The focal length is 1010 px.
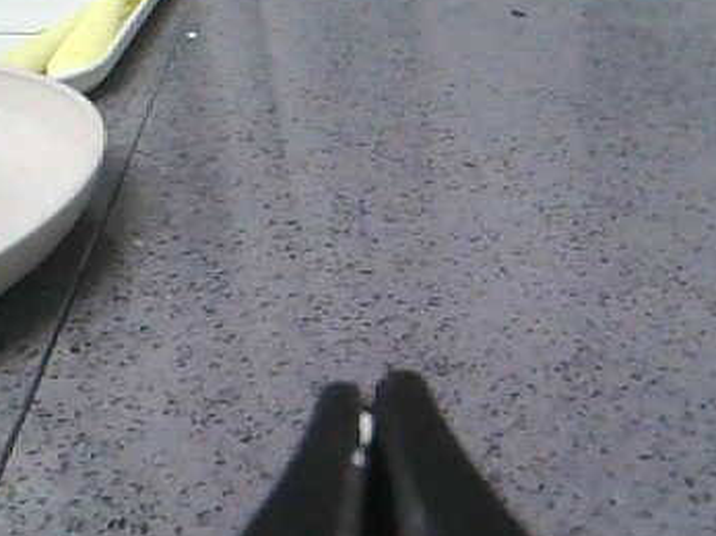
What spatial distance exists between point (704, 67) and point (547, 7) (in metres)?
0.105

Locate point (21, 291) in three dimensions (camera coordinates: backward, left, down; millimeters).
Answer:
(-299, 98, 7)

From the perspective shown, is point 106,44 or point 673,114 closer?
point 673,114

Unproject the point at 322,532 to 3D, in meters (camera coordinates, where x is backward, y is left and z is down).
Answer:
(-0.083, 0.003, 0.021)

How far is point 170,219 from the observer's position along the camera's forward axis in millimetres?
332

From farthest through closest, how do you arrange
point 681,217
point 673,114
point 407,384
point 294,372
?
point 673,114 → point 681,217 → point 294,372 → point 407,384

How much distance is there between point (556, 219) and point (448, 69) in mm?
140

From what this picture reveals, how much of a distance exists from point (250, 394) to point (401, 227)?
8.9 centimetres

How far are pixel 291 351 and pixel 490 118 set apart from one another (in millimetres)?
163

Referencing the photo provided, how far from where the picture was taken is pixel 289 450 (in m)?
0.237

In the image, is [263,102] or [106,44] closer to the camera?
[263,102]

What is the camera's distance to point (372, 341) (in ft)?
0.888

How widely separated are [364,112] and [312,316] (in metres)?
0.144

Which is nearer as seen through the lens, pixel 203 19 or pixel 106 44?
pixel 106 44

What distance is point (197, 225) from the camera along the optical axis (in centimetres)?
32.7

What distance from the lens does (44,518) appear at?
22.2cm

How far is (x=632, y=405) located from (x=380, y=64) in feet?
0.799

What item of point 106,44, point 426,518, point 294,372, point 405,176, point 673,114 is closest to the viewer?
point 426,518

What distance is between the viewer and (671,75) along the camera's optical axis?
0.425 meters

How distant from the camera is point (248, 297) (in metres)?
0.291

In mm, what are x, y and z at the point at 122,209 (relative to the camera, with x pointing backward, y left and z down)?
(-339, 78, -20)

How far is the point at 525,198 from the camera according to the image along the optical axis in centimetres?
33.6

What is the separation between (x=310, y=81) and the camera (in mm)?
434
